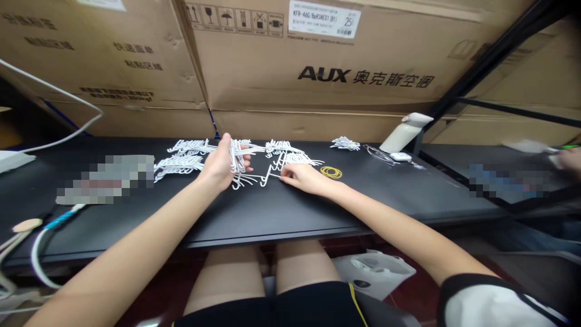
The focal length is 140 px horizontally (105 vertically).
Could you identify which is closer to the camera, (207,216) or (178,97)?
(207,216)

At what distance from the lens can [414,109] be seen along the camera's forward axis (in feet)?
1.552

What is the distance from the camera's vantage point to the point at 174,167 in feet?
1.077

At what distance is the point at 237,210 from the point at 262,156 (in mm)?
208

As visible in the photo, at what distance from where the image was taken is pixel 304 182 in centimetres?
27.2

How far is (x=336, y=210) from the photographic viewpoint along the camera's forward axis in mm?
294

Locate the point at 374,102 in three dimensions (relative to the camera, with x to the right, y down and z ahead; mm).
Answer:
(260, -250, 438)

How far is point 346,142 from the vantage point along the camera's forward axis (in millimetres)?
491

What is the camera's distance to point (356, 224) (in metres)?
0.280

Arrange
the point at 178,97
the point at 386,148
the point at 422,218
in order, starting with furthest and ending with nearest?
the point at 386,148
the point at 178,97
the point at 422,218

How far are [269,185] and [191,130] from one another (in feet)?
1.188

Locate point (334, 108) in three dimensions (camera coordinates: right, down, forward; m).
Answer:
(0.137, -0.229, 0.441)

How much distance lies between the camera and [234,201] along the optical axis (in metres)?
0.296

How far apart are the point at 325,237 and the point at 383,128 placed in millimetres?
564

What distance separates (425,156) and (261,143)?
0.643 meters

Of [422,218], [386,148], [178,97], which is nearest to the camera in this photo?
[422,218]

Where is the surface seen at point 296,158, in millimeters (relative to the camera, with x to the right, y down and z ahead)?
(18, -18, 382)

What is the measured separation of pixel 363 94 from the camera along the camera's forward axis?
414 millimetres

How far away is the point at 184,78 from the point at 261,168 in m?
0.334

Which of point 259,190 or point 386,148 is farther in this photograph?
point 386,148

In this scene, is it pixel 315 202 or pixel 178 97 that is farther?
pixel 178 97

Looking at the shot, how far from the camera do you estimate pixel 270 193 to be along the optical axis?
12.32 inches

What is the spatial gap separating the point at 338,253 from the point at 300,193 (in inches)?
29.05
